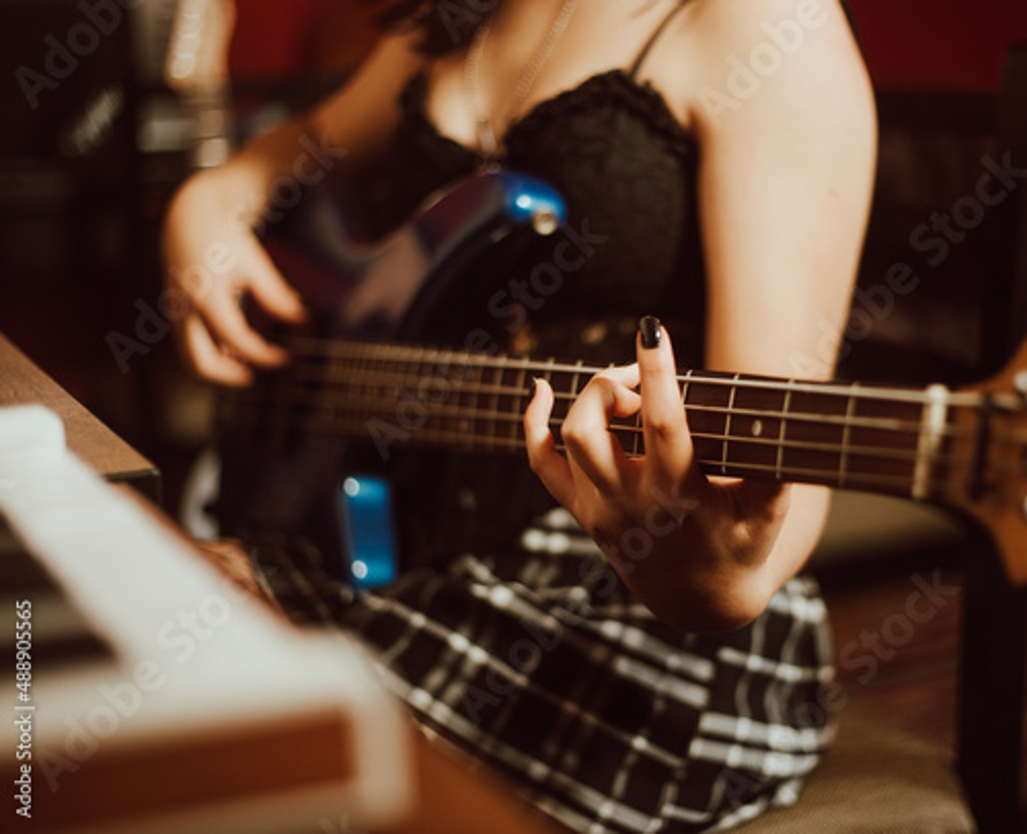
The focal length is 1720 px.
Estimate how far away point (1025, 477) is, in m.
1.273
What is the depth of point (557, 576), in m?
1.728
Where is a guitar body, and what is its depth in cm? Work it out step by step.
Position in the image: (368, 311)
Endpoints: (257, 545), (475, 175)
Apparent span = √((475 − 257)² + (545 − 175)²) = 429 px
Real span ≈ 50.1 cm
Distance from the camera = focal length × real span / apparent span = 1720 × 50.1 / 429 = 200.9 cm
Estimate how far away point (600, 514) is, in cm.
145.5
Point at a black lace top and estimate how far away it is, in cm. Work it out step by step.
Position in the image: (604, 210)
Endpoints: (403, 120), (699, 280)
Apparent span = √((699 − 403)² + (280 − 120)²) = 336 px
Real span ≈ 32.8 cm
Distance from the camera = focal length × real span / apparent span = 1720 × 32.8 / 336 = 167.9 cm
